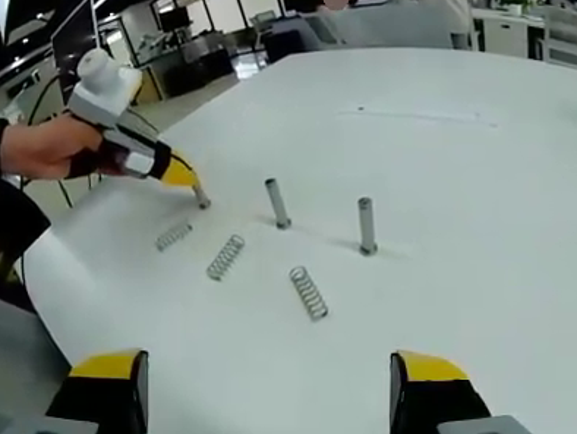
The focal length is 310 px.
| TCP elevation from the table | 9 cm. |
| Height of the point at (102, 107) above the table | 18 cm. |
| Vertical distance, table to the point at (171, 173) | 8 cm. |
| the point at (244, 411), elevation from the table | 0 cm. |
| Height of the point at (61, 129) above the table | 19 cm. |
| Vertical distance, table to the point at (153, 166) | 9 cm. |
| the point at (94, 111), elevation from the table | 18 cm. |
